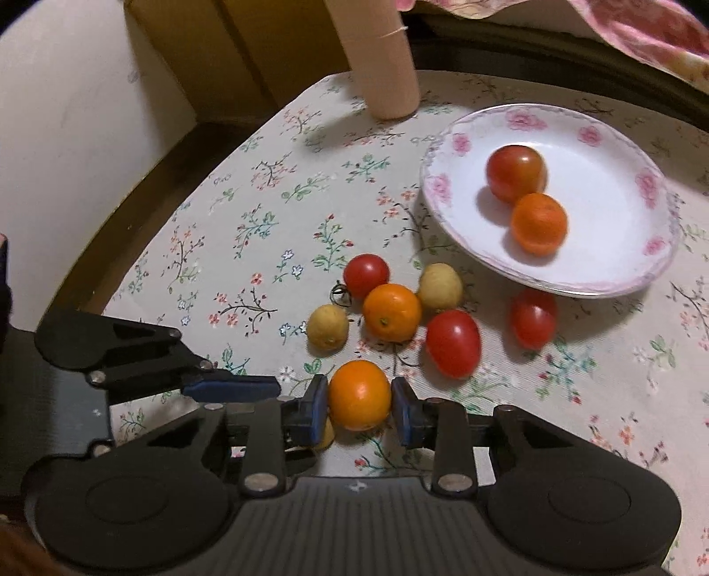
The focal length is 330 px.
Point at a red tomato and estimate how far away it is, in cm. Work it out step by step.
Location: (454, 344)
Edges: (453, 309), (453, 377)
Span in the image = 377 - 309 = 68 px
Physical span: about 3.4 cm
Depth = focal length * physical span / span in the image = 330 * 3.4 / 68 = 16.5 cm
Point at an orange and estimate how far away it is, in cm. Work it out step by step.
Location: (360, 391)
Edges: (359, 360), (359, 430)
Span in the image = 430 - 360 = 70 px
Physical span: about 3.1 cm
Depth = focal length * physical span / span in the image = 330 * 3.1 / 70 = 14.6 cm
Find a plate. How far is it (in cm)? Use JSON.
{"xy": [621, 240], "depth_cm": 15.9}
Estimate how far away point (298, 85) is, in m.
0.603
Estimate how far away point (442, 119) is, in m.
0.274
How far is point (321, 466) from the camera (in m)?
0.167
